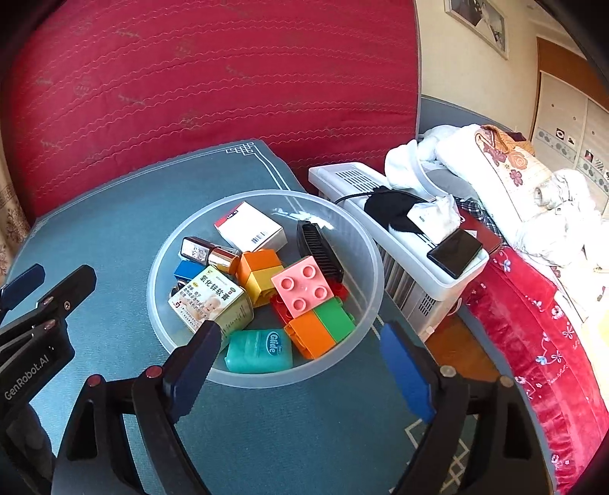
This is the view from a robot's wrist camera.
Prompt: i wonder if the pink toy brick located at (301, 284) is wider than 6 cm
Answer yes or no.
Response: no

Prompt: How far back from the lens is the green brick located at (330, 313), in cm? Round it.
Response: 16 cm.

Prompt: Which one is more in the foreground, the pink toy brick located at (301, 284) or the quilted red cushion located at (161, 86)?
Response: The pink toy brick is the nearer one.

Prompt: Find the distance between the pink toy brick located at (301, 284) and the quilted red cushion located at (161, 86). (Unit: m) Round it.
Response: It comes to 0.68 m.

